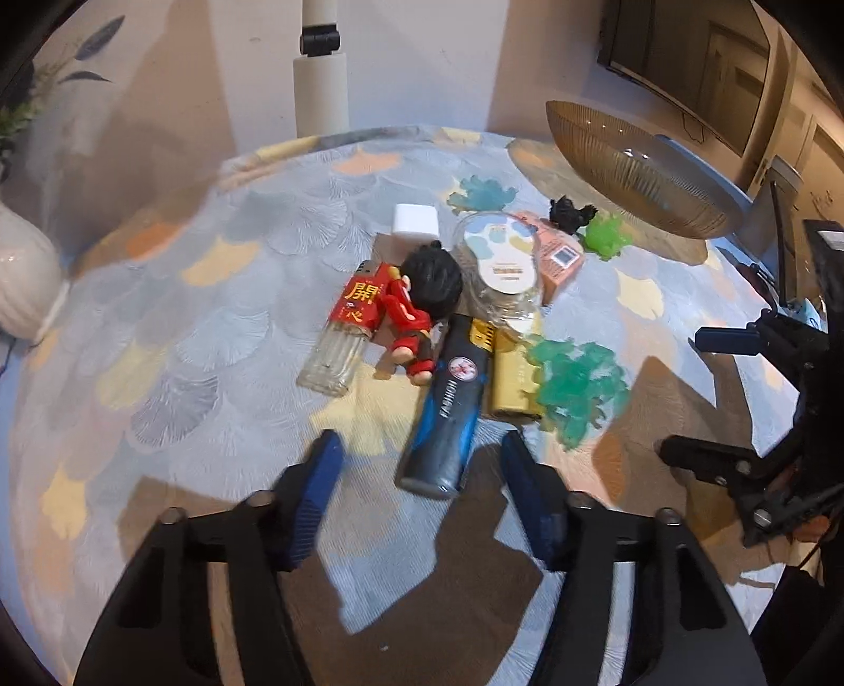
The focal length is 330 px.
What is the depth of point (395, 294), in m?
0.14
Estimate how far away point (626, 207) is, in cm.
23.5
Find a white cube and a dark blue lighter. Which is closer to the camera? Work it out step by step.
White cube: pixel (415, 219), depth ≈ 16.7 cm
Dark blue lighter: pixel (449, 407), depth ≈ 12.2 cm
Compare the depths: 12.2 < 16.7
Closer to the camera: dark blue lighter
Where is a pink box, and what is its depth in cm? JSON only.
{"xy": [559, 264], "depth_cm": 16.6}
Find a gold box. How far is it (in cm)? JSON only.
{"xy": [512, 380], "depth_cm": 13.0}
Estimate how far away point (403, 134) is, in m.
0.26
